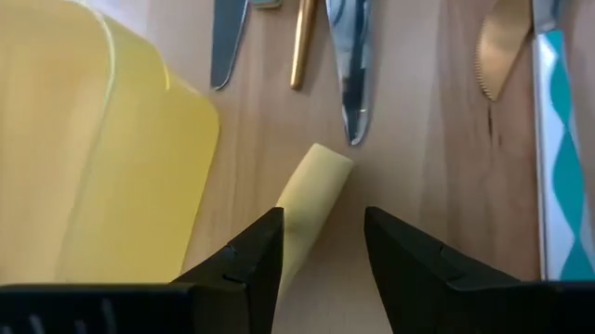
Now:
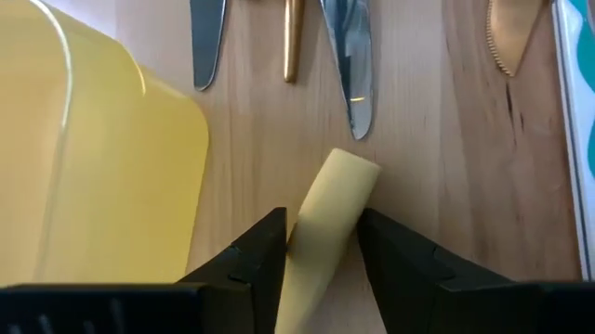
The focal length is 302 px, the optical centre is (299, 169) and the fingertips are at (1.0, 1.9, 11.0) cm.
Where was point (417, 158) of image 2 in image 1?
[405, 166]
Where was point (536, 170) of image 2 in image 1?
[509, 187]
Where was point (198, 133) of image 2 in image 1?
[209, 130]
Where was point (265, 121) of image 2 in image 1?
[270, 122]
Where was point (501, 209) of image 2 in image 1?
[474, 216]
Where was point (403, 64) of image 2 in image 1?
[400, 81]
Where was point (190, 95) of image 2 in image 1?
[206, 94]
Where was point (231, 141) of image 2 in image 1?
[238, 137]
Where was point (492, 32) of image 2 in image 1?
[479, 60]
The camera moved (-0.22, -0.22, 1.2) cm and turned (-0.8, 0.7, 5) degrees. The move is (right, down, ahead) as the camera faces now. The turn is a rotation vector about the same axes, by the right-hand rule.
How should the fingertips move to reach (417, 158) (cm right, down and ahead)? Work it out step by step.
In image 1: (405, 166)
Lens distortion: small
Without the rotation = (405, 166) rotated by (0.8, -0.7, -5) degrees = (400, 153)
Parallax in x = 400 - 417 = -17 px
Pixels from centre = 400 - 299 = 101 px
Depth = (focal length × move right - pixels from centre × move ahead) / parallax = (302 × (-0.22) - 101 × 1.2) / (-17) = (-66.44 - 121.2) / (-17) = -187.64 / (-17) = 11.0 cm
Right of the camera = (x - centre x) × depth / focal length = (417 - 299) × 11.0 / 302 = 4.3 cm
Down from the camera = (y - centre y) × depth / focal length = (158 - 169) × 11.0 / 302 = -0.4 cm
Offset = (right, down, depth) - fingertips = (4.3, -0.4, 11.0) - (1.0, 1.9, 11.0) = (3.3, -2.3, 0.0) cm
Between the fingers? no
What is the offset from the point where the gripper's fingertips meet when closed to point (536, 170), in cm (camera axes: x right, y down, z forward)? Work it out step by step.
In image 1: (509, 187)
Lens distortion: small
Without the rotation = (509, 187) rotated by (0.8, -0.7, -5) degrees = (504, 165)
Parallax in x = 504 - 536 = -32 px
Pixels from centre = 504 - 299 = 205 px
Depth = (focal length × move right - pixels from centre × move ahead) / parallax = (302 × (-0.22) - 205 × 1.2) / (-32) = (-66.44 - 246) / (-32) = -312.44 / (-32) = 9.8 cm
Right of the camera ≈ 7.8 cm
Down from the camera ≈ 0.0 cm
Offset = (right, down, depth) - fingertips = (7.8, 0.0, 9.8) - (1.0, 1.9, 11.0) = (6.8, -1.9, -1.2) cm
Between the fingers? no
